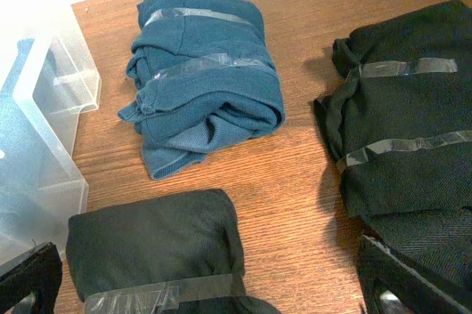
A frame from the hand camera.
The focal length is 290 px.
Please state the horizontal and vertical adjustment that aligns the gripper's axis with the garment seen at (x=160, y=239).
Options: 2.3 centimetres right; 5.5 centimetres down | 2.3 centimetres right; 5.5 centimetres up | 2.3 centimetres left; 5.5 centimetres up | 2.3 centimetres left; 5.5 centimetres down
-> 2.3 centimetres left; 5.5 centimetres down
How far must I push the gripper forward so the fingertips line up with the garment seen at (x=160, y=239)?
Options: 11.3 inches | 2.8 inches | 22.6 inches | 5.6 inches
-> 2.8 inches
